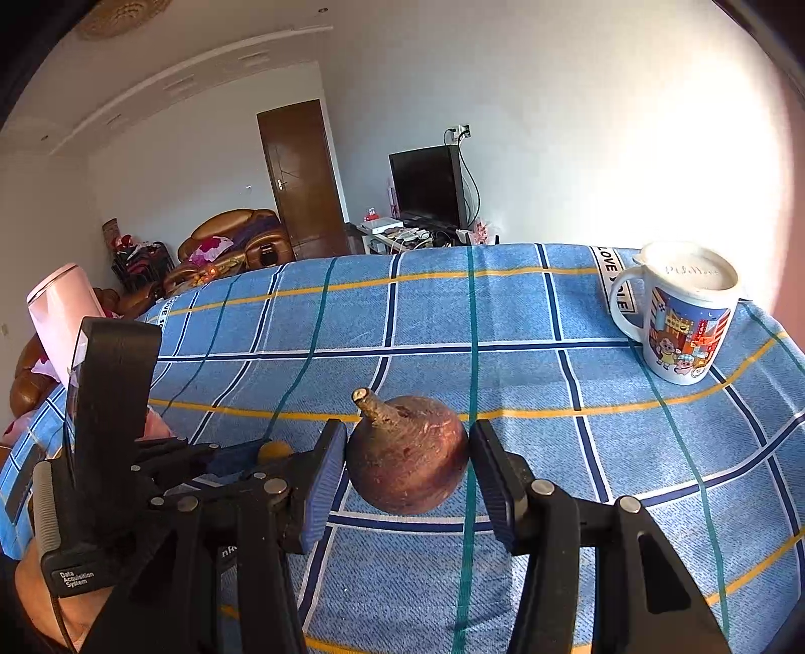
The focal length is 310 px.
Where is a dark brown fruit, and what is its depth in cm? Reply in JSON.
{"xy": [409, 448], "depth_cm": 10.1}
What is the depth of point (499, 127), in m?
1.078
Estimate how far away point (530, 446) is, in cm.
17.3
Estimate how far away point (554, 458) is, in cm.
16.3
